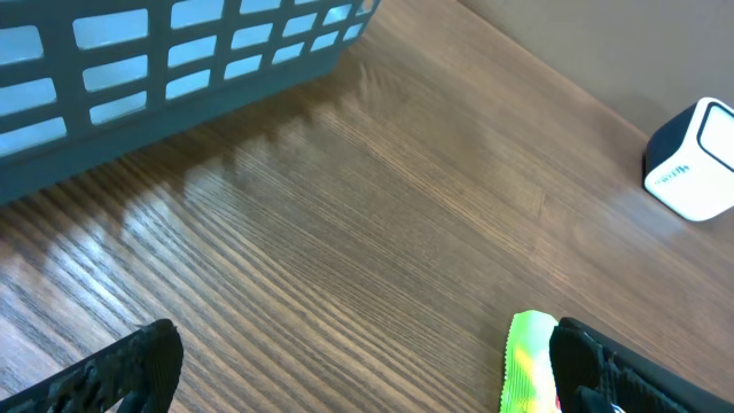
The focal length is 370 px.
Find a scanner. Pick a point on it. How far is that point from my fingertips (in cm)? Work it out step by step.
Where the fingertips would meet: at (364, 339), depth ≈ 9.5 cm
Scanner: at (694, 161), depth ≈ 40.7 cm
Ahead = object depth - fingertip depth = 40.7 - 9.5 = 31.2 cm
Right of the fingertips ≈ 36.2 cm
Down from the fingertips ≈ -8.5 cm
Straight-line distance = sqrt(ahead^2 + right^2 + down^2) = sqrt(31.2^2 + 36.2^2 + (-8.5)^2) = 48.5 cm
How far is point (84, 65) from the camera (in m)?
0.142
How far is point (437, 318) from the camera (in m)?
0.242
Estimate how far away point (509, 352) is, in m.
0.244
